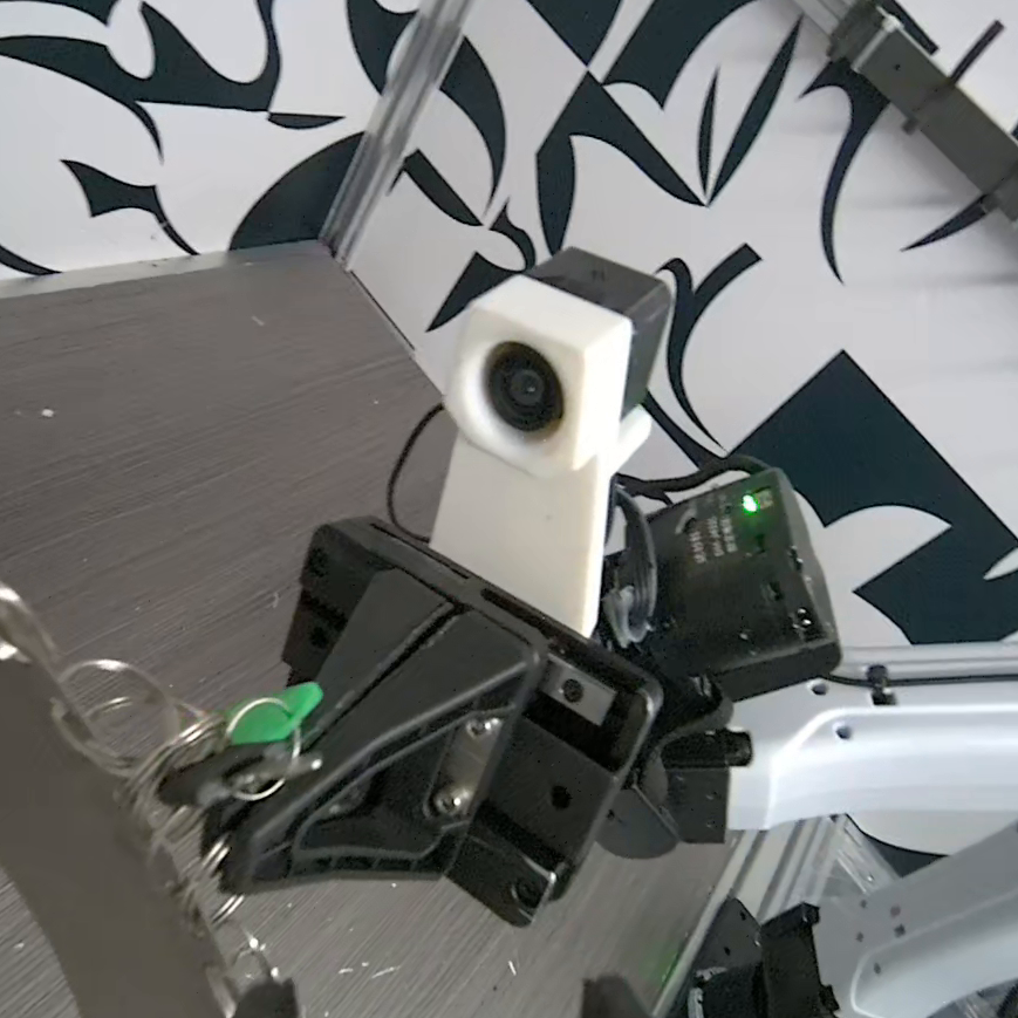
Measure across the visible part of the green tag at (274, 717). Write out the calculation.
Physical size ≈ 2.0 cm
Edges: (229, 736), (322, 699)
Size in the image = sqrt((322 - 229)^2 + (736 - 699)^2) = 100 px
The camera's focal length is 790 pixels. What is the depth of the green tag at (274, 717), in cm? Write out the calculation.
Depth = focal length * physical size / size in the image = 790 * 2.0 / 100 = 15.8 cm
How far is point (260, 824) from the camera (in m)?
0.144
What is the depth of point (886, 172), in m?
0.606
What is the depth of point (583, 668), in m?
0.203
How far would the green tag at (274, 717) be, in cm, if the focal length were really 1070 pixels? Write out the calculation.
Depth = focal length * physical size / size in the image = 1070 * 2.0 / 100 = 21.4 cm
